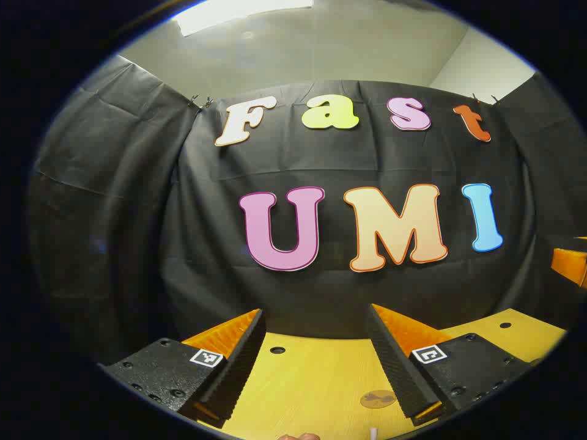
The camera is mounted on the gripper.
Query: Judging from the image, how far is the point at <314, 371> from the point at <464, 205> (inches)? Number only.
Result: 31.2
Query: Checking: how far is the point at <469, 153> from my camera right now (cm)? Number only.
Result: 52.0
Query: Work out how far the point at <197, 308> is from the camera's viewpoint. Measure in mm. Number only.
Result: 655
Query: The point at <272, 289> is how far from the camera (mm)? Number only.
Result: 618
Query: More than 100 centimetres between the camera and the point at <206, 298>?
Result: nope
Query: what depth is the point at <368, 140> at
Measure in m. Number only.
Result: 0.643
